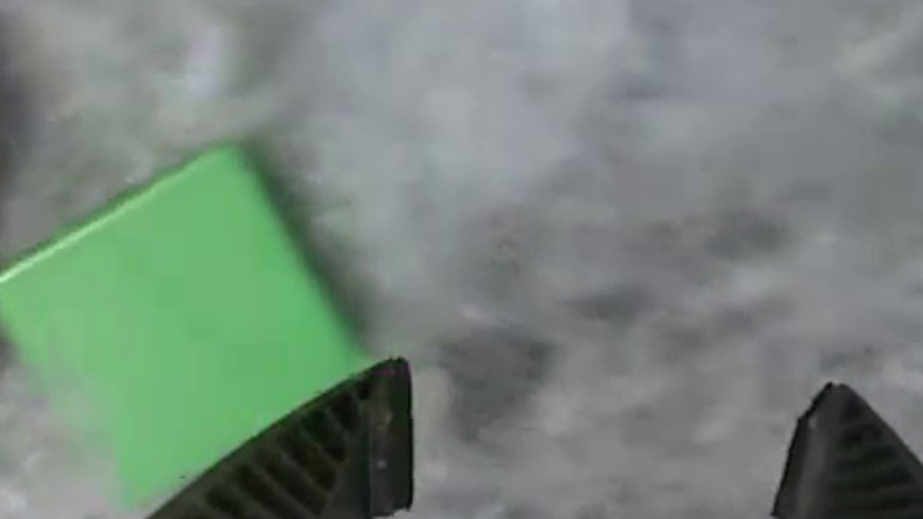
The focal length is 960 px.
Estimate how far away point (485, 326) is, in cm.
13.7
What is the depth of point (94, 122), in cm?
12.6
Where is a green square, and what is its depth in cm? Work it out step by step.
Pixel: (171, 315)
Edge pixels: (53, 401), (298, 247)
Size in the image = √((298 - 53)² + (401 - 247)²) = 289 px
Physical size ≈ 3.7 cm
Distance = focal length · physical size / size in the image = 960 · 3.7 / 289 = 12.3 cm
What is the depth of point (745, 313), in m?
0.139
